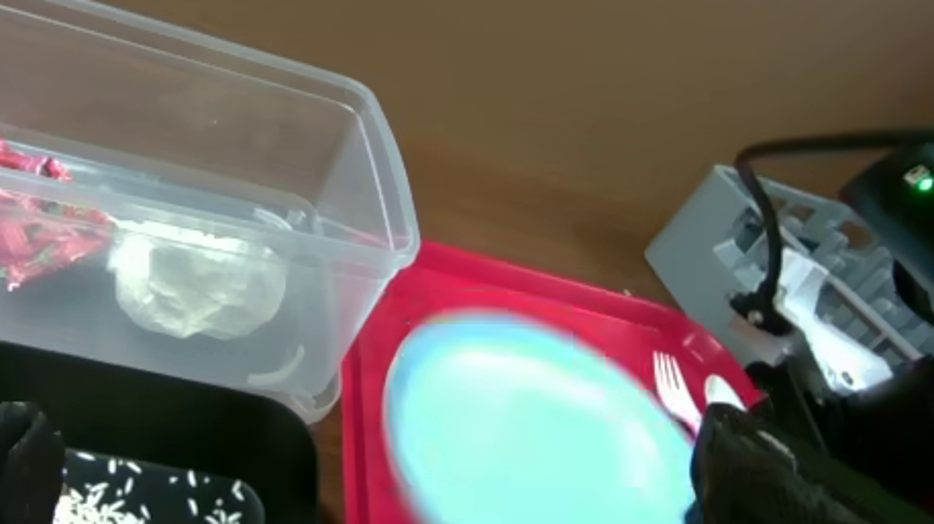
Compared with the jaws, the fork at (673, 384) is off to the right.
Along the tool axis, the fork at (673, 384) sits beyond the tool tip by 26.7 cm.
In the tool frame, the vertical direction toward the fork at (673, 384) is down.
